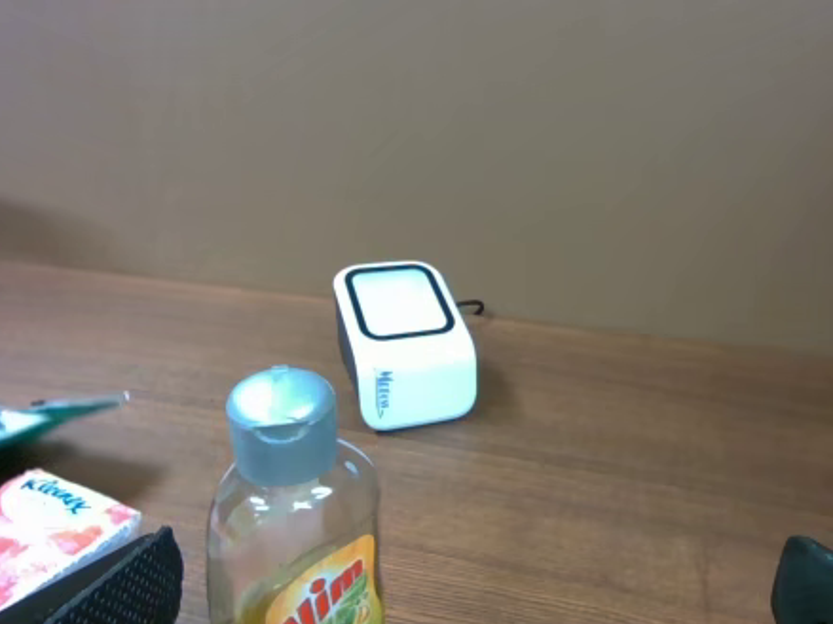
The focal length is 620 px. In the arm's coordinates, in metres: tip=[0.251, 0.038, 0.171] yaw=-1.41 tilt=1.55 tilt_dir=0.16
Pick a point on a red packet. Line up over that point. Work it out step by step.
Red packet: at (48, 524)
Where the gripper would land: below the picture
Offset right in the picture ≈ -0.138 m
Offset up in the picture ≈ 0.084 m
Picture right, in the arm's axes = (cos(yaw), sin(yaw)) = (cos(-1.41), sin(-1.41)) = (0.160, -0.987)
Picture up, in the arm's axes = (-sin(yaw), cos(yaw)) = (0.987, 0.160)
Move = offset right * picture right + offset up * picture up = -0.138 * (0.160, -0.987) + 0.084 * (0.987, 0.160) = (0.061, 0.150) m
Goal = tip + move = (0.251, 0.038) + (0.061, 0.150) = (0.312, 0.188) m
Distance to move = sqrt(0.061^2 + 0.150^2) = 0.162 m
Already lined up (within 0.02 m)? 0.162 >= 0.02, so no
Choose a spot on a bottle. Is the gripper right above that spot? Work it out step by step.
Bottle: at (291, 539)
Where the gripper would land: below the picture
Offset right in the picture ≈ -0.053 m
Offset up in the picture ≈ 0.071 m
Picture right, in the arm's axes = (cos(yaw), sin(yaw)) = (cos(-1.41), sin(-1.41)) = (0.160, -0.987)
Picture up, in the arm's axes = (-sin(yaw), cos(yaw)) = (0.987, 0.160)
Move = offset right * picture right + offset up * picture up = -0.053 * (0.160, -0.987) + 0.071 * (0.987, 0.160) = (0.062, 0.064) m
Goal = tip + move = (0.251, 0.038) + (0.062, 0.064) = (0.313, 0.102) m
Distance to move = sqrt(0.062^2 + 0.064^2) = 0.089 m
Lined up (within 0.02 m)? 0.089 >= 0.02, so no
